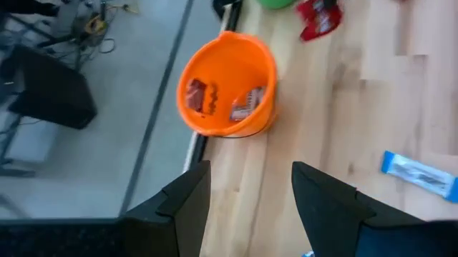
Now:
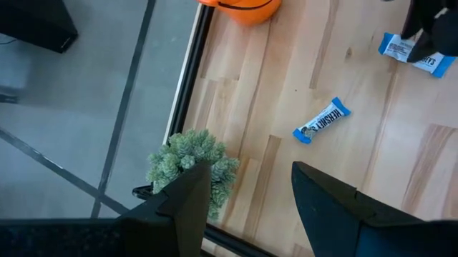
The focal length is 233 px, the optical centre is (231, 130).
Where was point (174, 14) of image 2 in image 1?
hidden
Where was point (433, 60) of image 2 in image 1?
[443, 184]
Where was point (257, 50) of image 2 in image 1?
[257, 161]
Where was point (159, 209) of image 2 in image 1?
on the gripper
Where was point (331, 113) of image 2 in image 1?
hidden
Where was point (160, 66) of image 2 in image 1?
[170, 141]
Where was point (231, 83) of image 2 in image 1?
[232, 195]
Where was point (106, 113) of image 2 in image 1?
[116, 188]
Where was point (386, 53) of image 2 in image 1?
[390, 172]
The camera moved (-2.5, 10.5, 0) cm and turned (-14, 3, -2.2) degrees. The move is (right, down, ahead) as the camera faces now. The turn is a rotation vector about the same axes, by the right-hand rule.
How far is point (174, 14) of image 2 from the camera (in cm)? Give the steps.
Match in image 1: hidden, so can't triangulate
Depth by eye ≈ 158.3 cm
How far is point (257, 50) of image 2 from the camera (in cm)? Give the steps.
Match in image 1: (257, 161)
Lens distortion: small
Without the rotation = (257, 161) rotated by (14, -3, 2.2) degrees = (244, 105)
Disparity in y = 105 - 50 = 55 px
Pixels from centre = 105 - 130 = -25 px
Depth = (focal length · move down - pixels from centre · move ahead) / disparity = (233 · 10.5 - (-25) · 0) / 55 = (2446.5 - 0) / 55 = 2446.5 / 55 = 44.5 cm
